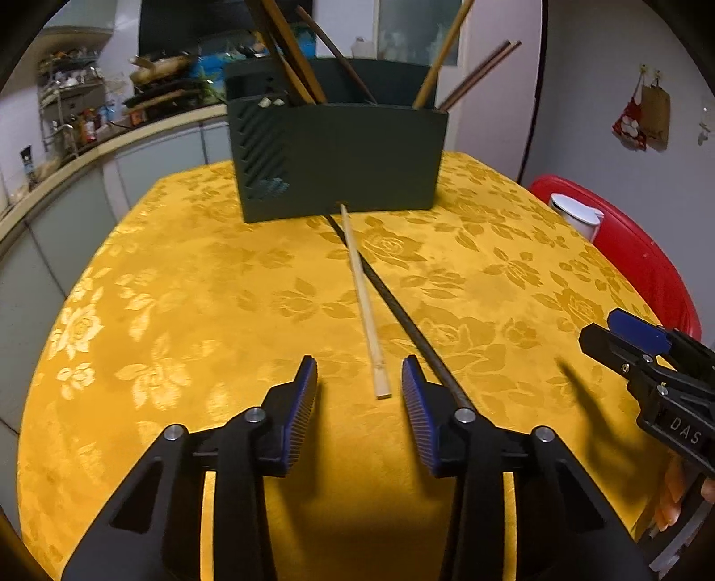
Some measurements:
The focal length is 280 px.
What's the distance from my viewpoint to the table at [178, 291] in cm? Reply in plain English.
=> Estimated at 18.5 centimeters.
Is the pale chopstick at [364, 304] more than 8 centimeters from where the picture was taken? Return a boolean.
=> true
Tell me if the holder at [340, 157] is farther away than pixel [302, 85]. Return a boolean.
=> true
Is pixel [548, 321] nearer the camera than pixel [135, 392], or is it the reverse? Reply in plain English.
=> Pixel [135, 392].
Along the optical axis, what's the offset from the dark chopstick at [398, 310] to pixel [428, 110] in cm? Reply in plain English.
=> It's 3.1 centimeters farther away.
